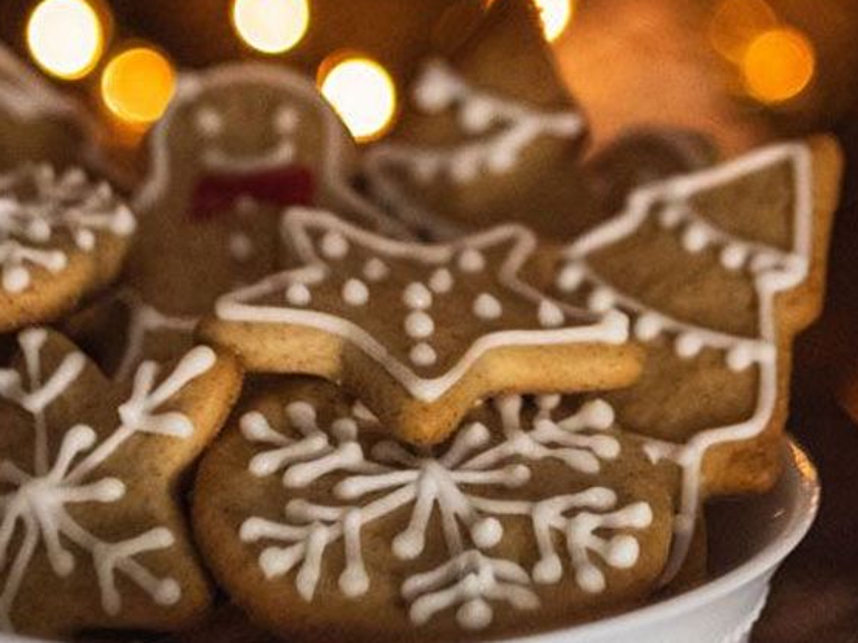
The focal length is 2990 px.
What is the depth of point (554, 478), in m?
0.410
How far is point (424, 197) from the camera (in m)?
0.483
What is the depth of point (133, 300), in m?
0.446
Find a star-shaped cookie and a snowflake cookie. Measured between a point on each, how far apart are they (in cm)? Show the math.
Star-shaped cookie: pixel (416, 325), depth ≈ 41.5 cm
Snowflake cookie: pixel (427, 518), depth ≈ 40.1 cm
Gap across the image ≈ 2.6 cm
Depth gap = 41.5 - 40.1 = 1.4 cm
Straight-line distance = sqrt(gap across the image^2 + depth gap^2) = sqrt(2.6^2 + 1.4^2) = 3.0 cm
